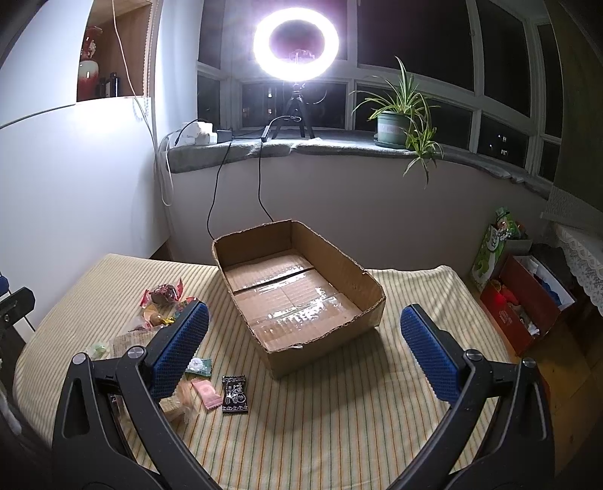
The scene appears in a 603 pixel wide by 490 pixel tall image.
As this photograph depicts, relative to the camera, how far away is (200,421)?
0.17 m

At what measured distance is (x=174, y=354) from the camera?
0.07m

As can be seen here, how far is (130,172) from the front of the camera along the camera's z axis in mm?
522

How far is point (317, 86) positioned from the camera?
44.98 inches

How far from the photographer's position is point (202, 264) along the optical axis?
791 millimetres

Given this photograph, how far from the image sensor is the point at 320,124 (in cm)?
126.0

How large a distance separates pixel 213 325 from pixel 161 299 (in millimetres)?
96

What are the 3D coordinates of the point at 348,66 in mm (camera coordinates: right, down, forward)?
(256, -968, 1034)

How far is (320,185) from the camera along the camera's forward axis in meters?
0.65

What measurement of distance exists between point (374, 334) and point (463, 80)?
5.404 ft

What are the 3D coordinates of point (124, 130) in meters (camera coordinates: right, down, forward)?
(-0.504, -0.301, 0.456)

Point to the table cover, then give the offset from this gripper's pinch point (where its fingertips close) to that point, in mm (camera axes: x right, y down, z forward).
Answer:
(339, 426), offset (36, 155, 47)

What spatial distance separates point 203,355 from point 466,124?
1.74 metres

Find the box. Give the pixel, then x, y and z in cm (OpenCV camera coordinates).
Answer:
[298,298], at (-0.8, 9.2, 34.6)

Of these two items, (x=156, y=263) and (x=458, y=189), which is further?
(x=458, y=189)

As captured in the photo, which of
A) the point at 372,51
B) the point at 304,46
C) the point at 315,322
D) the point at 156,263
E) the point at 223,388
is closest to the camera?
the point at 223,388

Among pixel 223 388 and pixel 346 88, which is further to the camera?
pixel 346 88

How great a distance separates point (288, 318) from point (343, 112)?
1263mm

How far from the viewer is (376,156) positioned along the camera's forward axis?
595 millimetres
